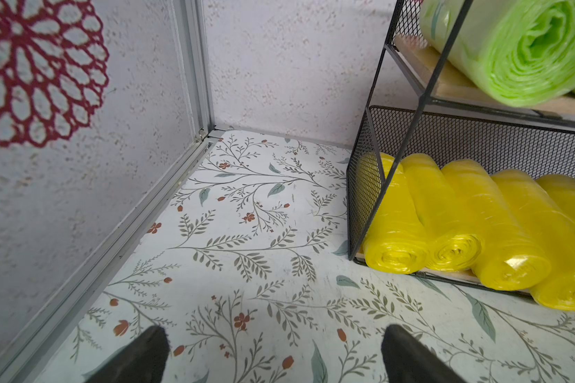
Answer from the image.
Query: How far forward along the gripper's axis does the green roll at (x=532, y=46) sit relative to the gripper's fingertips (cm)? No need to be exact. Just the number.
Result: 7
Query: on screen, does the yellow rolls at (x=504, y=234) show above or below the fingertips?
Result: above
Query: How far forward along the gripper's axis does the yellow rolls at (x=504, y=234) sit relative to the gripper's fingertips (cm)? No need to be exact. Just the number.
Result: 11
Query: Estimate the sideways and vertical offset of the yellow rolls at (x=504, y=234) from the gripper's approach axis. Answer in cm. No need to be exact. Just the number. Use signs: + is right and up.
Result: (+19, -2)
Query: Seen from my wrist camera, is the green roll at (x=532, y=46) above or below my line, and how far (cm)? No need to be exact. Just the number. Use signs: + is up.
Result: +10
